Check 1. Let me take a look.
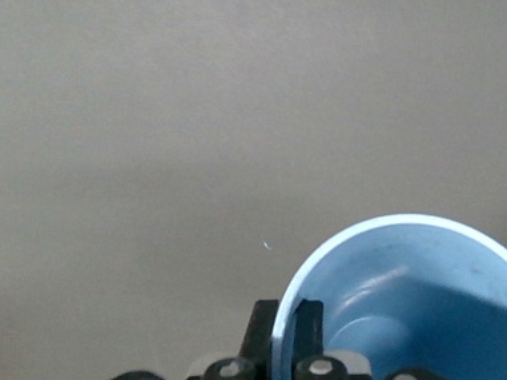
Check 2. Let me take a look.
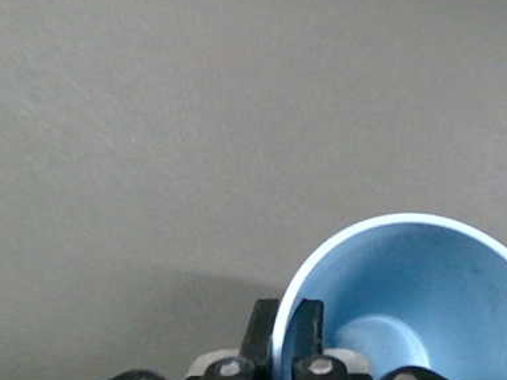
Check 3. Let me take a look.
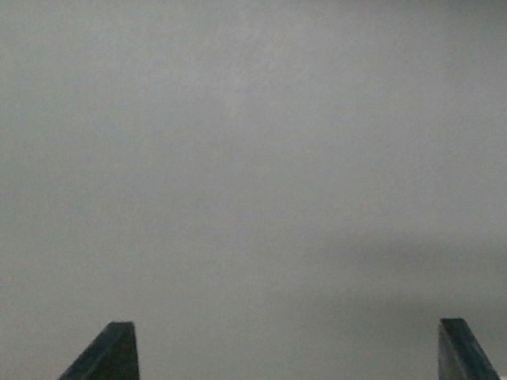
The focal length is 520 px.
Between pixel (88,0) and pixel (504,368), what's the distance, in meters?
0.575
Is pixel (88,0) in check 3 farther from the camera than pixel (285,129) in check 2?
Yes
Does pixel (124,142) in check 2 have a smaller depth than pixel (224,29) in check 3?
Yes
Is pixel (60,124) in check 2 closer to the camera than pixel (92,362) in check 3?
No
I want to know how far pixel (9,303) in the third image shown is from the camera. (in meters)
0.596
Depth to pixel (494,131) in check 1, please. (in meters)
0.361
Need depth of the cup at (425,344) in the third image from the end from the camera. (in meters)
0.202
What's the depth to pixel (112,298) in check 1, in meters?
0.544
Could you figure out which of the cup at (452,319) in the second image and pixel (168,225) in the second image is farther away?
pixel (168,225) in the second image
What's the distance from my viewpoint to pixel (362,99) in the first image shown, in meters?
0.392
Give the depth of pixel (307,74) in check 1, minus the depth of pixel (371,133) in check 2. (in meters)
0.138
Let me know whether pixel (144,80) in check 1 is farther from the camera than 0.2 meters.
Yes
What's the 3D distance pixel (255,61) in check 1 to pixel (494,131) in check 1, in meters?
0.196
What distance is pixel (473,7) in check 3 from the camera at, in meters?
0.479
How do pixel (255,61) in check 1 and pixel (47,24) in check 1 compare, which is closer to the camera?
pixel (255,61) in check 1
